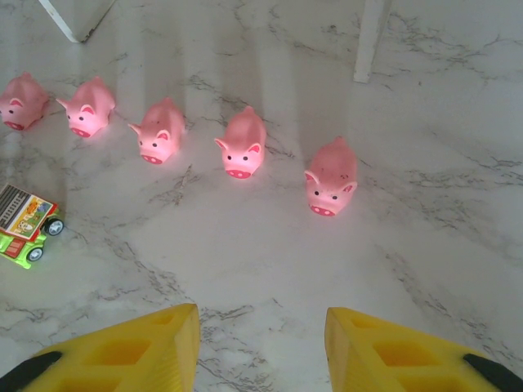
> hey, could you tell me where the pink pig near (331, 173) is compared to the gripper's fingertips? i'd like x, y, z in mm, with the camera's axes being x forward, y right, z down.
[106, 43, -52]
